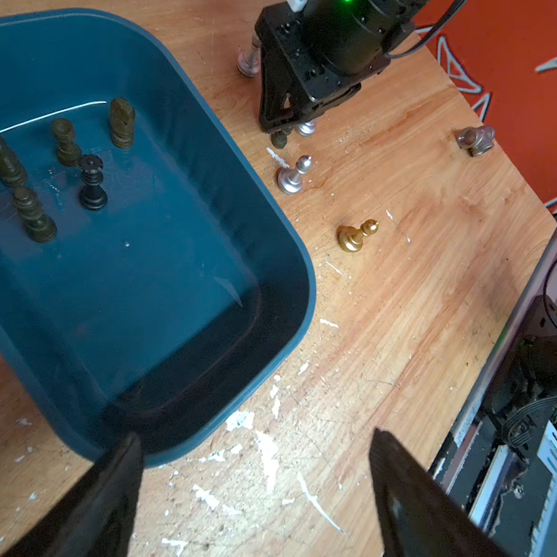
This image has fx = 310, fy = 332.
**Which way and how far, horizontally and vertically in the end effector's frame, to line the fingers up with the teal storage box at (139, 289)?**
80 mm left, 24 mm down

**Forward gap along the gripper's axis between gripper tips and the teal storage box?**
132 mm

